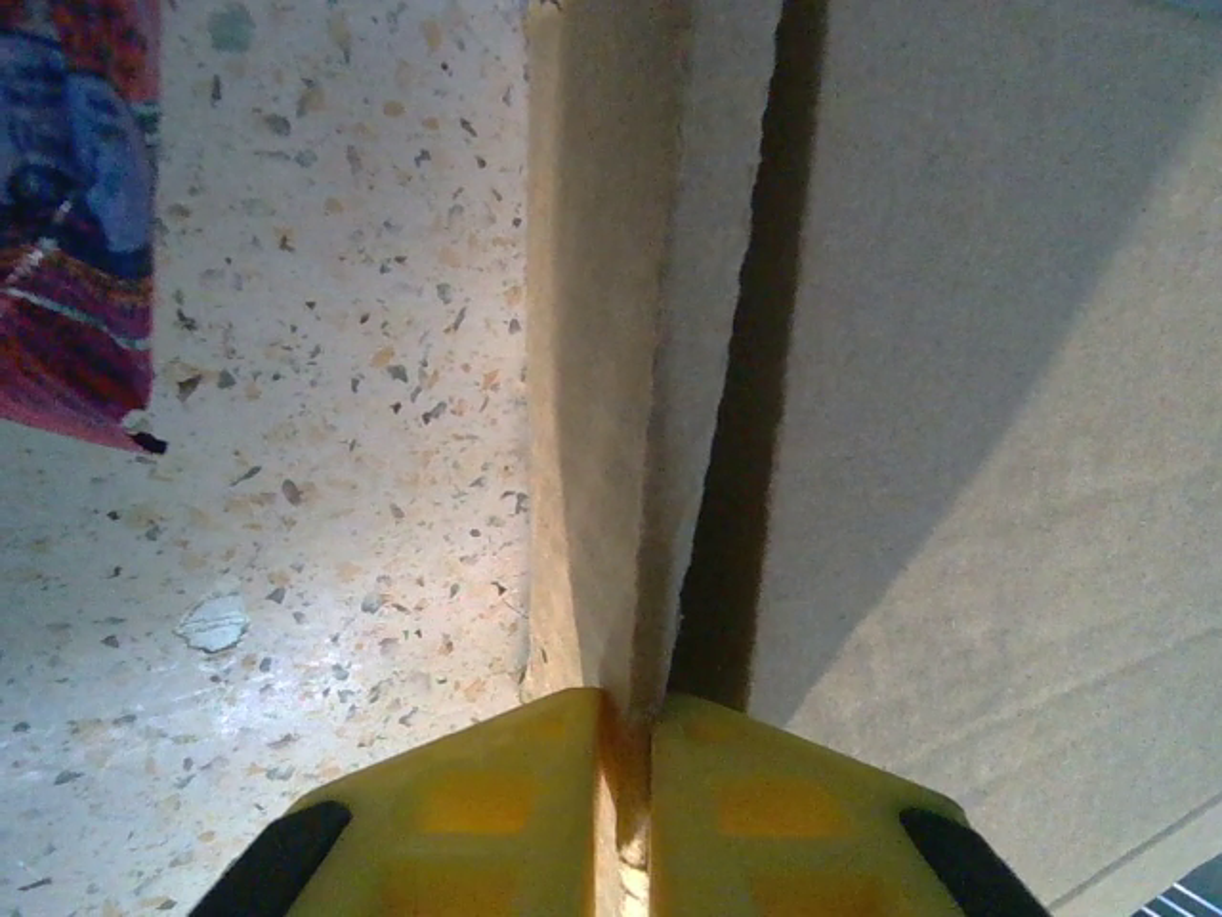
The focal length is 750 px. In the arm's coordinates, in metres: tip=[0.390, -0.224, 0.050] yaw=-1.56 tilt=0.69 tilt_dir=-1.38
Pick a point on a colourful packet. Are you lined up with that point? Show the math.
Colourful packet: at (67, 211)
Spot straight below the gripper: (472, 603)
Offset right in the picture ≈ -0.043 m
Offset up in the picture ≈ 0.063 m
Picture right, in the arm's axes = (cos(yaw), sin(yaw)) = (cos(-1.56), sin(-1.56)) = (0.011, -1.000)
Picture up, in the arm's axes = (-sin(yaw), cos(yaw)) = (1.000, 0.011)
Move = offset right × picture right + offset up × picture up = -0.043 × (0.011, -1.000) + 0.063 × (1.000, 0.011) = (0.063, 0.044) m
New position = tip + move = (0.390, -0.224) + (0.063, 0.044) = (0.453, -0.180) m
Length of the move = √(0.063² + 0.044²) = 0.077 m
Lined up (within 0.02 m)? 0.077 ≥ 0.02, so no
